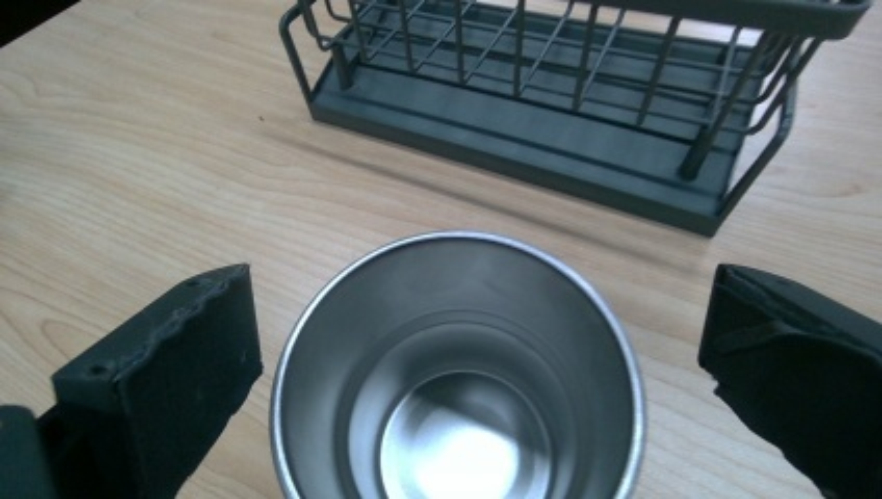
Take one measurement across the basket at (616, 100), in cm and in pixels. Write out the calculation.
Physical span ≈ 23.6 cm
Edges: (313, 117), (791, 117)
Span in pixels = 791 − 313 = 478 px
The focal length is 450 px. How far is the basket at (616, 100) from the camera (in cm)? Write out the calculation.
Distance from the camera = focal length × physical span ÷ span in pixels = 450 × 23.6 ÷ 478 = 22.2 cm
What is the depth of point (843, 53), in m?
0.272
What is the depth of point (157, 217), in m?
0.246
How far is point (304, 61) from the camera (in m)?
0.318
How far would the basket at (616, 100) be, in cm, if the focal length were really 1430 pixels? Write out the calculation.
Distance from the camera = focal length × physical span ÷ span in pixels = 1430 × 23.6 ÷ 478 = 70.6 cm
